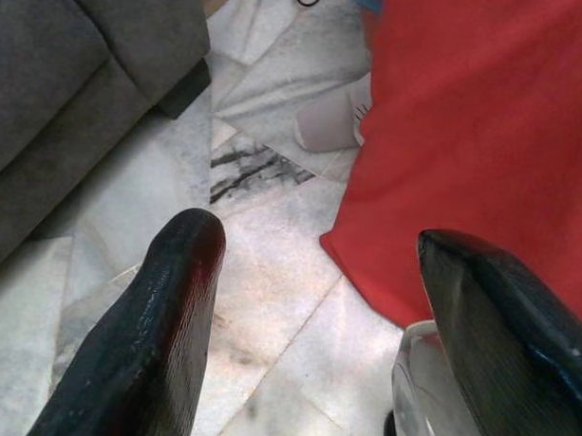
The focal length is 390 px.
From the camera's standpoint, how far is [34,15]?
0.48m

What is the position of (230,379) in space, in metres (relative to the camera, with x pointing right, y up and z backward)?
(-0.095, -0.251, -0.600)

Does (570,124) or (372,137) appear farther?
(372,137)

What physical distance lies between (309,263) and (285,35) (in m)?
0.51

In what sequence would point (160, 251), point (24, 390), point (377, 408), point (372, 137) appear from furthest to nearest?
point (24, 390)
point (377, 408)
point (372, 137)
point (160, 251)

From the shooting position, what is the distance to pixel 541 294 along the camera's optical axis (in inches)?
2.57

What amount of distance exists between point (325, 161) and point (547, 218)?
437 mm

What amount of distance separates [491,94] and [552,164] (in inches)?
2.64

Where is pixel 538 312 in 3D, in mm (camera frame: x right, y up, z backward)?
(40, -15, -62)

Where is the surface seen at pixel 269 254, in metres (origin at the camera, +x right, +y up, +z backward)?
(-0.038, -0.062, -0.661)

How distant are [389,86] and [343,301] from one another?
363mm

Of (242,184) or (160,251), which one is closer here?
(160,251)

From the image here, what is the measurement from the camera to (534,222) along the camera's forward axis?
0.32 m

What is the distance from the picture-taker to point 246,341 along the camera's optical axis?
0.62m

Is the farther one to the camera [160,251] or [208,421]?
[208,421]

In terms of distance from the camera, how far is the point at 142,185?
75.8 cm

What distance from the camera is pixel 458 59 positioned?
11.06 inches

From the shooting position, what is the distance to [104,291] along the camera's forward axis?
0.69 m

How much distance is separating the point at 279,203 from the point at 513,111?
458 mm

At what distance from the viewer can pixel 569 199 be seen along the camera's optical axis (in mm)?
283

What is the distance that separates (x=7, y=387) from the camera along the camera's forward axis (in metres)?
0.67

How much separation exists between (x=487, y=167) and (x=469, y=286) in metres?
0.28

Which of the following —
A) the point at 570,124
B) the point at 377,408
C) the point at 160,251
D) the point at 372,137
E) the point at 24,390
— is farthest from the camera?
the point at 24,390
